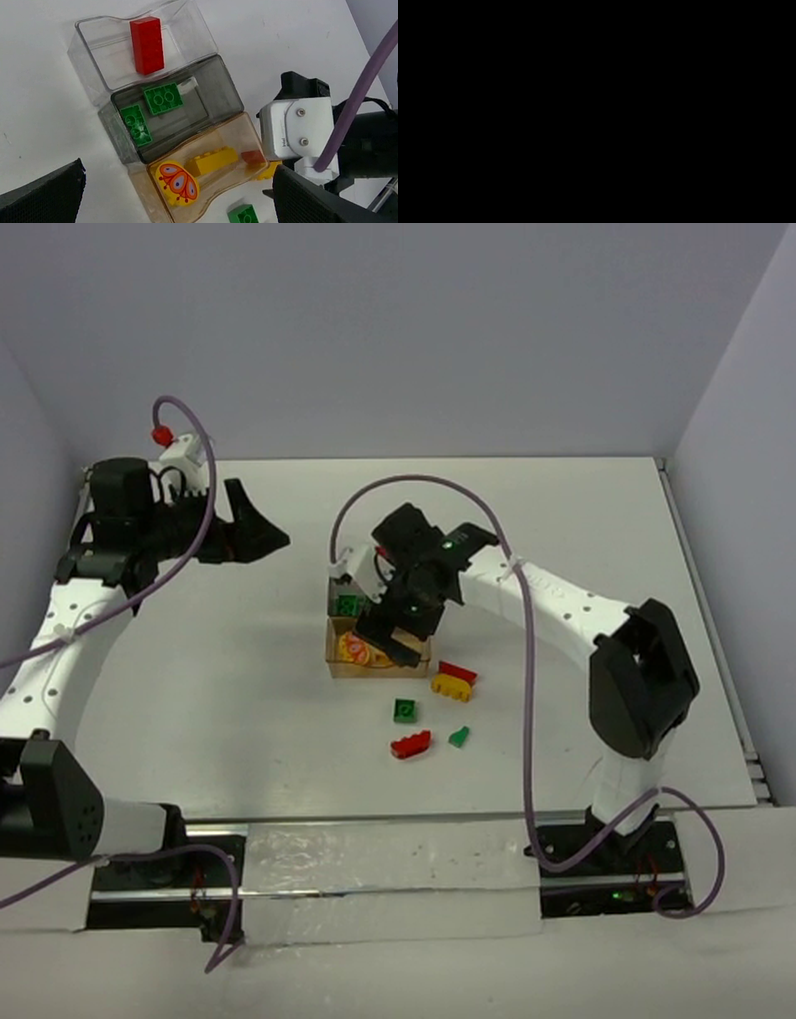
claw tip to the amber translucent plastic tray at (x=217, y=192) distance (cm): 27
